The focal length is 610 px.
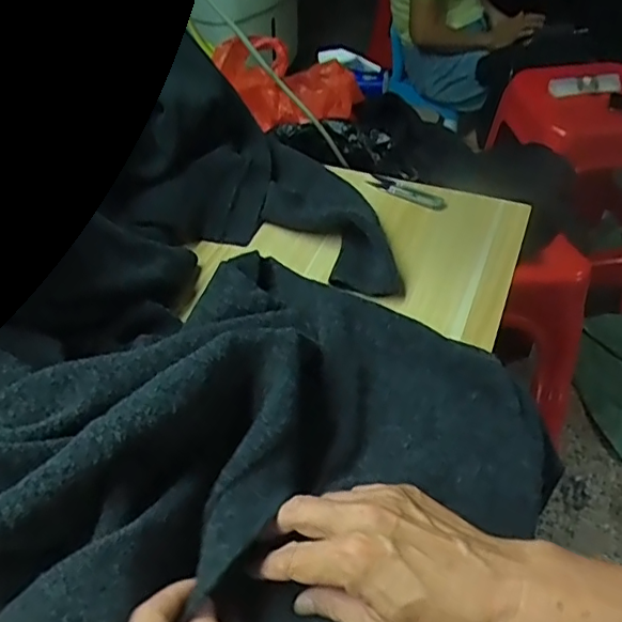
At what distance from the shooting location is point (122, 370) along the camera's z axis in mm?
436

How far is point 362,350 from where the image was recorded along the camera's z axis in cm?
52.7

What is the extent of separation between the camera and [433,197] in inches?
28.37

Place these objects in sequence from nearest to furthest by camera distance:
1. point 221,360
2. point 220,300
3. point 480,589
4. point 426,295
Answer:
point 480,589
point 221,360
point 220,300
point 426,295

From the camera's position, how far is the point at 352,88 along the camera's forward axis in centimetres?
100.7

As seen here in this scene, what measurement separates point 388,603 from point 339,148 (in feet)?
2.291

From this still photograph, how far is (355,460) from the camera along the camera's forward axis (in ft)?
1.489

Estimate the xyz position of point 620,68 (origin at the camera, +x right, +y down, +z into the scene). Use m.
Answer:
(0.650, -0.509, 1.284)

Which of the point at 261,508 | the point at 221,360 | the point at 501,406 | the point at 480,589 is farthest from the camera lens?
the point at 501,406

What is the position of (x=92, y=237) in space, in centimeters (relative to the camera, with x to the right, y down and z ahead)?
(-19.6, -6.6, 54.8)

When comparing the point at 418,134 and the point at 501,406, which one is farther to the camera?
the point at 418,134

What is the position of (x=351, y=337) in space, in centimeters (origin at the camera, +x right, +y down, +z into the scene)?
(3.5, 2.3, 52.9)

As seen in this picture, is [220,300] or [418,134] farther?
[418,134]

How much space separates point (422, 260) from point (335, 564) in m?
0.413

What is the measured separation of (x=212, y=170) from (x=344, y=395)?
0.324 m

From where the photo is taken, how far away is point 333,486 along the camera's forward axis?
426 mm

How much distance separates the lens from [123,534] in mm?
346

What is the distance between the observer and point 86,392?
16.30 inches

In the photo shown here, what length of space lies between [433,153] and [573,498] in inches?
28.48

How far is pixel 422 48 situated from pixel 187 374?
1.773 meters

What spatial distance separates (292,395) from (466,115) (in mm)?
1701

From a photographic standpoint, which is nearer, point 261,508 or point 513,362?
point 261,508

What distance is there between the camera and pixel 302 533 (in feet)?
1.249
